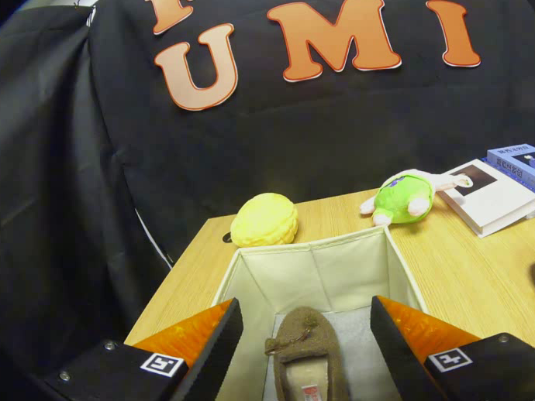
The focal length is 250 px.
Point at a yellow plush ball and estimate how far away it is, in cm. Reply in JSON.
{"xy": [264, 219], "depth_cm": 51.6}
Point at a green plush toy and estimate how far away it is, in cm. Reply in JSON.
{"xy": [409, 197], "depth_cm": 45.7}
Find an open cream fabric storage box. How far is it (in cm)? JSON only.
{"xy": [314, 269], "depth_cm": 31.4}
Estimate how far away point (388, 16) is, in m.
0.54
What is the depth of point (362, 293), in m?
0.33
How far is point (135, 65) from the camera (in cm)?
63.6
